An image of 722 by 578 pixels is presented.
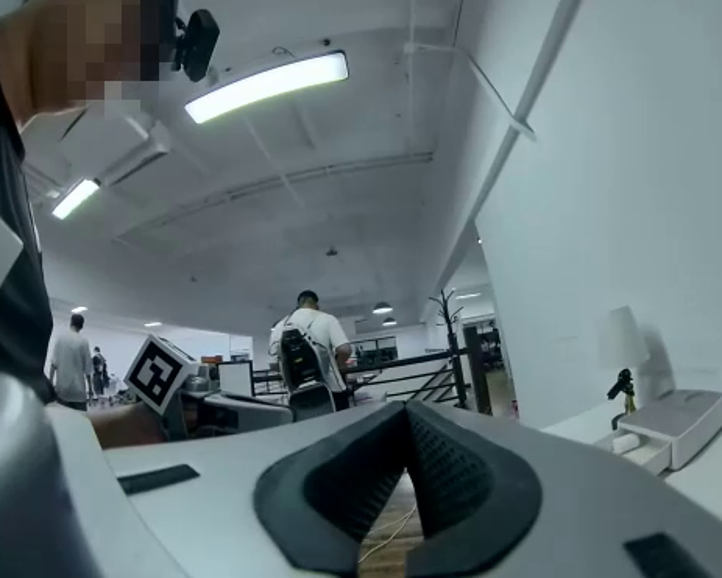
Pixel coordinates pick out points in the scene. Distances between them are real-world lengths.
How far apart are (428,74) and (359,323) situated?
4470mm

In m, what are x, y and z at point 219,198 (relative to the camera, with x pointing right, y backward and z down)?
(-2.122, -3.194, -1.298)

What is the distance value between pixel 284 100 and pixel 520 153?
87.00 inches

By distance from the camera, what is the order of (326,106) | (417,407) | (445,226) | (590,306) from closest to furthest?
(417,407), (590,306), (326,106), (445,226)

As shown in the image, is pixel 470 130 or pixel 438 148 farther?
pixel 438 148

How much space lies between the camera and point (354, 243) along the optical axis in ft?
15.297

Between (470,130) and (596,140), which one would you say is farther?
(470,130)

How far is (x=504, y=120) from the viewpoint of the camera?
3.145ft

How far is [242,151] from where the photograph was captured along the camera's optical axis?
252.2cm

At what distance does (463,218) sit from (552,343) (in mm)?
1412

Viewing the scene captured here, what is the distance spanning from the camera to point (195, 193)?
9.998 feet

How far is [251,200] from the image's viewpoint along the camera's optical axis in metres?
3.297

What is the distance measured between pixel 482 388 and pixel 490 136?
9.331ft

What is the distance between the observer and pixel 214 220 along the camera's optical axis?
3.638 m

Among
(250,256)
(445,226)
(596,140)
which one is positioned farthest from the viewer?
(250,256)

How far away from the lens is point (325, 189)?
324.1cm

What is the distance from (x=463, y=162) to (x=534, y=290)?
4.183 ft

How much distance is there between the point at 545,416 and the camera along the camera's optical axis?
1.063 meters

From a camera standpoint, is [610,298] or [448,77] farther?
[448,77]

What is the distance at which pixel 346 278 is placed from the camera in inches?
219.77

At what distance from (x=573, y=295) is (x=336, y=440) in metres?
1.170

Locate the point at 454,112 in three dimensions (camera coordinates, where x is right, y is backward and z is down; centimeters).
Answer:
(76.6, -167.3, -157.6)

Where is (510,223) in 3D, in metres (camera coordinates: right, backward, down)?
(0.932, -1.261, -0.422)
